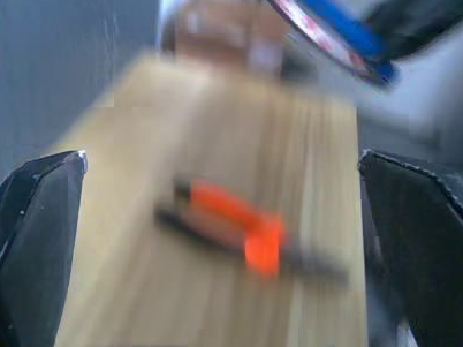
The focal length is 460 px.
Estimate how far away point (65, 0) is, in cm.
37.6
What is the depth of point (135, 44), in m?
0.57
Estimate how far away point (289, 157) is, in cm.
46.4
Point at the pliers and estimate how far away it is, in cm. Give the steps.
Location: (206, 212)
Edge pixels: (174, 196), (343, 282)
Apparent size = √((343 - 174)² + (282 - 196)²) = 190 px
Actual size ≈ 15.2 cm
Distance from the camera = focal length × actual size / apparent size = 460 × 15.2 / 190 = 36.8 cm
